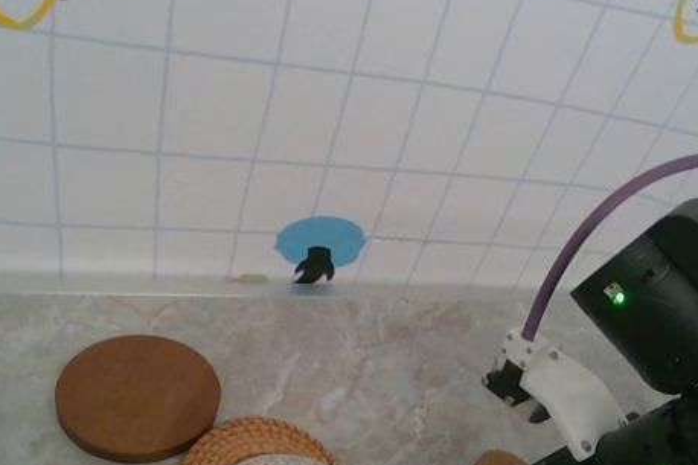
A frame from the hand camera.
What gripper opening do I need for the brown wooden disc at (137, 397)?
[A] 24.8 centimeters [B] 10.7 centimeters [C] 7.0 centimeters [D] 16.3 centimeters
B
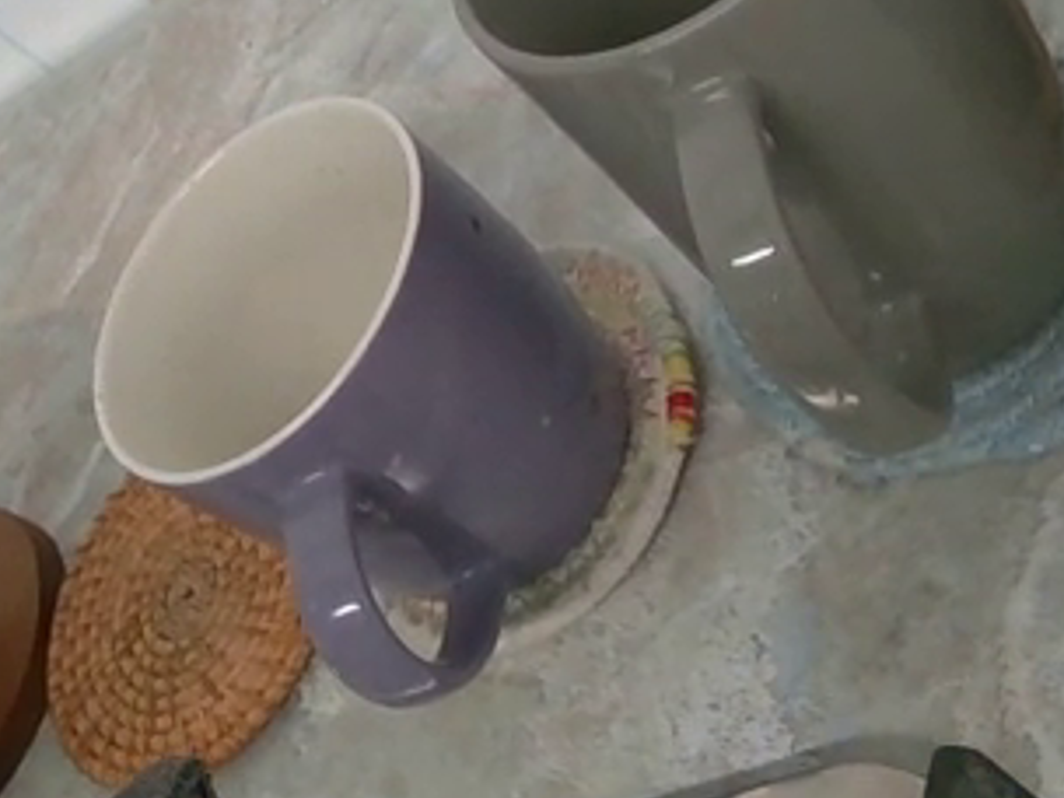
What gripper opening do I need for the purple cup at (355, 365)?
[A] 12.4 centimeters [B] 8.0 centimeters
B
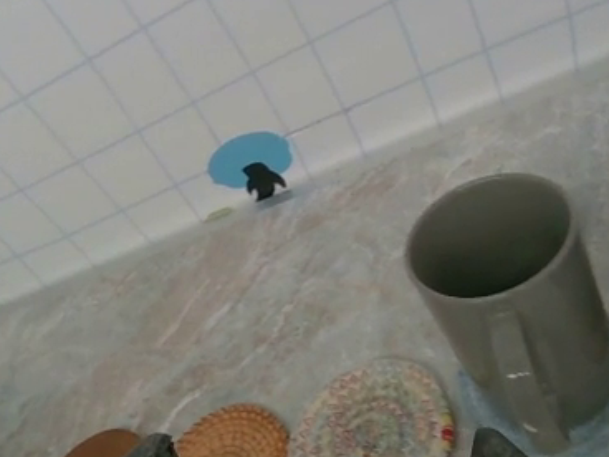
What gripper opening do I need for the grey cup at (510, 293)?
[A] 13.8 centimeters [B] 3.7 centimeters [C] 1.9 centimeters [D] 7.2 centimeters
D
